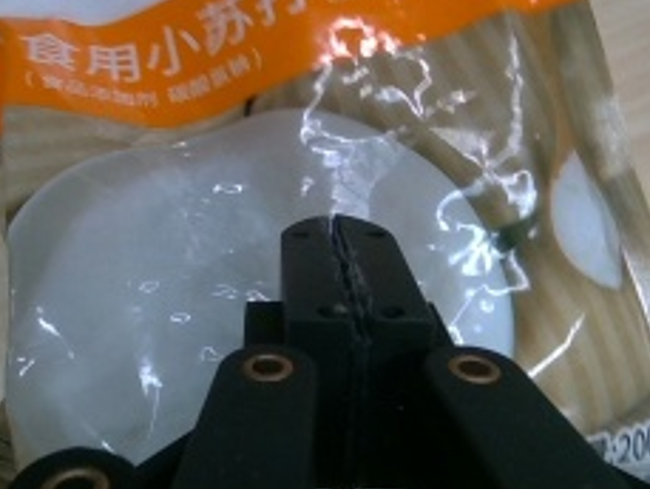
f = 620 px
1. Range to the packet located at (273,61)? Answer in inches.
5.8 in
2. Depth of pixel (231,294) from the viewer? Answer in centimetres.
11.1 cm
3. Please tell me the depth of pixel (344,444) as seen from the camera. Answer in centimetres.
8.0 cm
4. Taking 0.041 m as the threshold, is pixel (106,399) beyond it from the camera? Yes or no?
Yes
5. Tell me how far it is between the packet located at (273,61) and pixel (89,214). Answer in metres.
0.061 m
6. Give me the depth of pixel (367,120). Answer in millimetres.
145 mm
